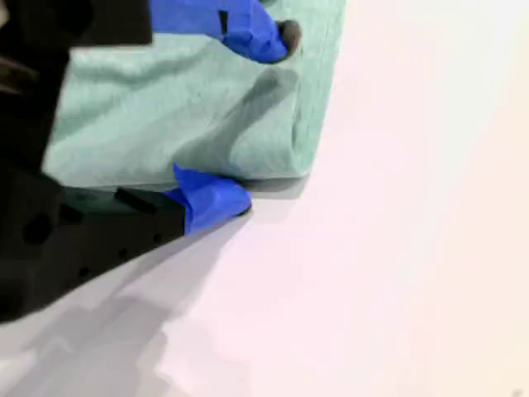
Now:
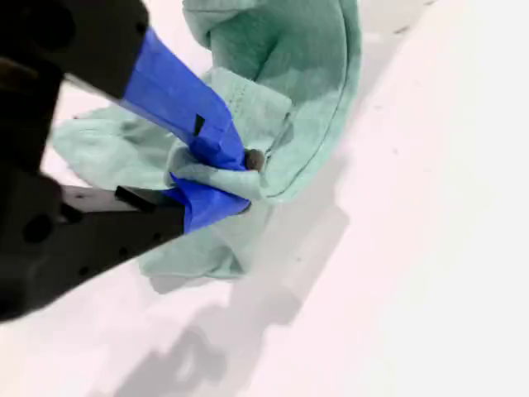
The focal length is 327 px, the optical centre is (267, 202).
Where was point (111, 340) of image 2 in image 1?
out of view
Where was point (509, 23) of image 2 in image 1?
out of view
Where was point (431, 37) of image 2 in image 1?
out of view
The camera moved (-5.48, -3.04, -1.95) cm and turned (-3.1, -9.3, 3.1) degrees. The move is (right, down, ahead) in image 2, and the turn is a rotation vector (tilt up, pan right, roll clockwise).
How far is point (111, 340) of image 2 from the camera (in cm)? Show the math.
In image 1: out of view, so can't triangulate
Estimated depth ≈ 18.1 cm
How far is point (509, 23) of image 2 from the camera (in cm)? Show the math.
In image 1: out of view, so can't triangulate
Estimated depth ≈ 16.7 cm
